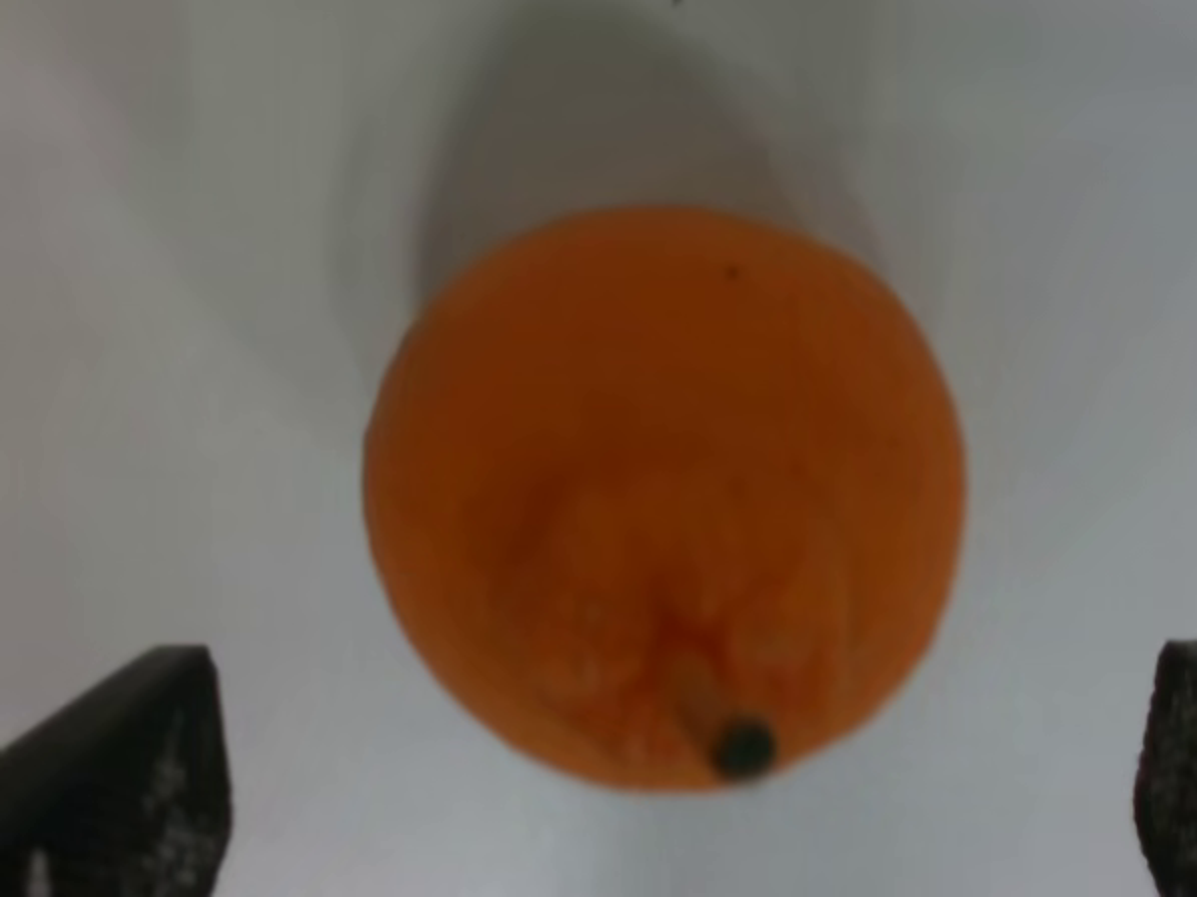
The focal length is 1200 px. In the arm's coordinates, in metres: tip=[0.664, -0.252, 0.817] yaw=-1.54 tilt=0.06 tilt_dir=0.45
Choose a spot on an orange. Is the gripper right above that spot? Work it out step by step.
Orange: at (659, 477)
Going straight down, the gripper lands at: (681, 681)
Error right in the image: about -0.002 m
Error up in the image: about 0.017 m
Image right, in the arm's axes = (cos(yaw), sin(yaw)) = (cos(-1.54), sin(-1.54)) = (0.031, -1.000)
Image up, in the arm's axes = (-sin(yaw), cos(yaw)) = (1.000, 0.031)
Move = error right * image right + error up * image up = -0.002 * (0.031, -1.000) + 0.017 * (1.000, 0.031) = (0.017, 0.003) m
Target = tip + move = (0.664, -0.252) + (0.017, 0.003) = (0.681, -0.249) m
Length of the move = sqrt(0.017^2 + 0.003^2) = 0.017 m
Lined up (within 0.02 m)? 0.017 < 0.02, so yes
